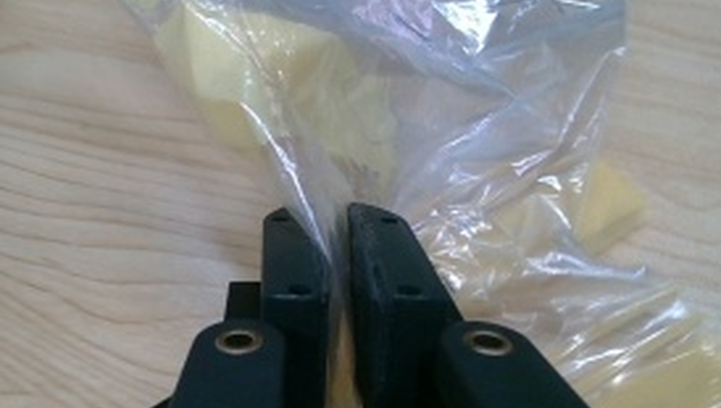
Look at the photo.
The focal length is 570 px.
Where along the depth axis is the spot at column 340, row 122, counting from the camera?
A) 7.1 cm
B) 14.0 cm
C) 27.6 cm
B)

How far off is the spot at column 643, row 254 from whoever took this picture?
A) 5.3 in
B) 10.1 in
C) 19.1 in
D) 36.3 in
A)

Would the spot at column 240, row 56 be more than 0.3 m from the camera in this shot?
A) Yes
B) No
B)

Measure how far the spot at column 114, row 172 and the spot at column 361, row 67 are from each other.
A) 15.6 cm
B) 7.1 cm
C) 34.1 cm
B)

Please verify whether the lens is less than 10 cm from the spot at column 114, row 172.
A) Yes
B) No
B)

